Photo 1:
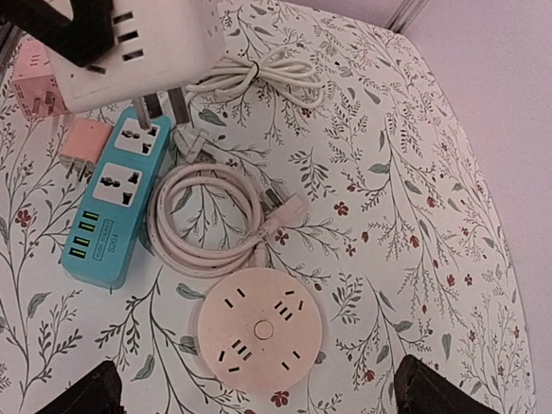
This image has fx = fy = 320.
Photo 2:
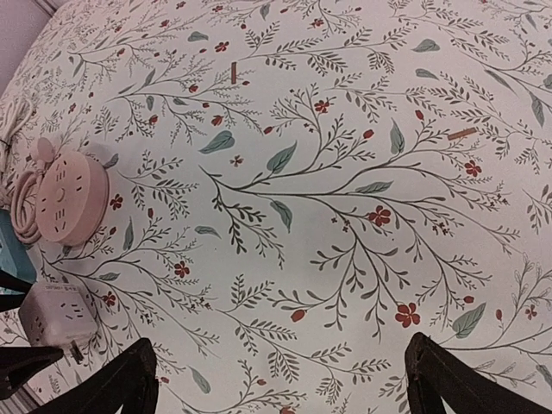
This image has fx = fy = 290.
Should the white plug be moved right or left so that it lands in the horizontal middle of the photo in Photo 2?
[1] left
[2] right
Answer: [2]
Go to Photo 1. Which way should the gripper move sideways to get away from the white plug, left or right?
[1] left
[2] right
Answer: [2]
